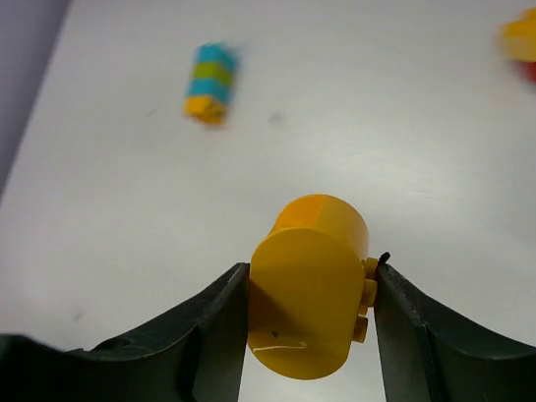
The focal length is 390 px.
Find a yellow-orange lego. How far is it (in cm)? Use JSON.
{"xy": [308, 294], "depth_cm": 12.7}
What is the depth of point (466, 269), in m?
0.290
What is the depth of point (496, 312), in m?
0.276
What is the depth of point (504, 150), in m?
0.293
